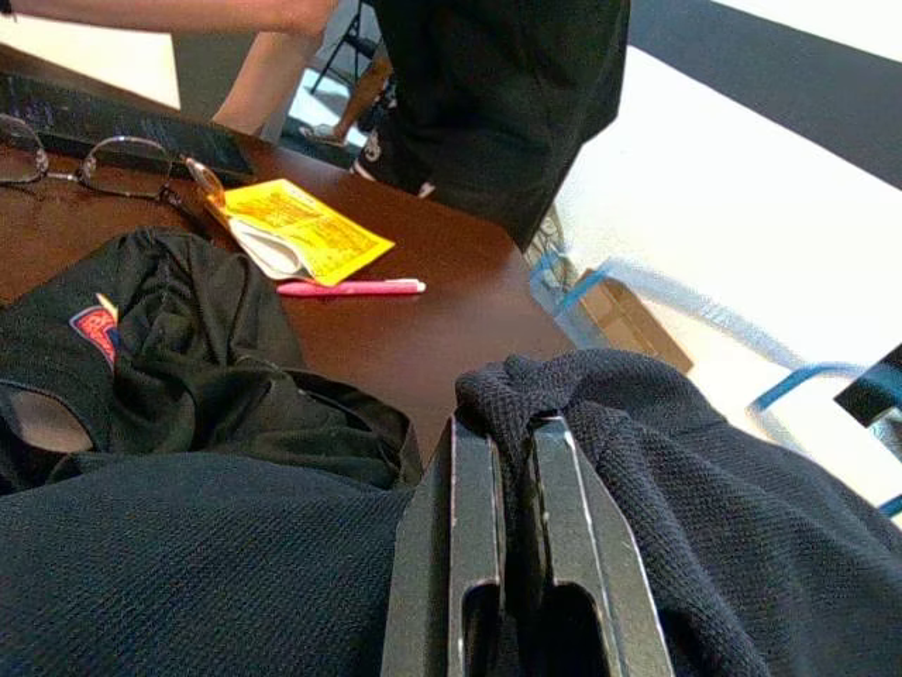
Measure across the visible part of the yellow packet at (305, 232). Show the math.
Real size ≈ 11.7 cm
Opposite edges: (231, 189), (362, 266)
Size in pixels = sqrt((362 - 231)^2 + (266 - 189)^2) = 152 px
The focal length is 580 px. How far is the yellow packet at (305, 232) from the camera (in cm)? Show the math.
Depth = focal length * real size / size in pixels = 580 * 11.7 / 152 = 44.6 cm
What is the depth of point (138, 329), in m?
0.267
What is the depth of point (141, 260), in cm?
30.2
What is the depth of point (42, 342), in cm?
20.9
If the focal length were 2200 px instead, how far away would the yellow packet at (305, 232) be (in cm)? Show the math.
Depth = focal length * real size / size in pixels = 2200 * 11.7 / 152 = 169.3 cm
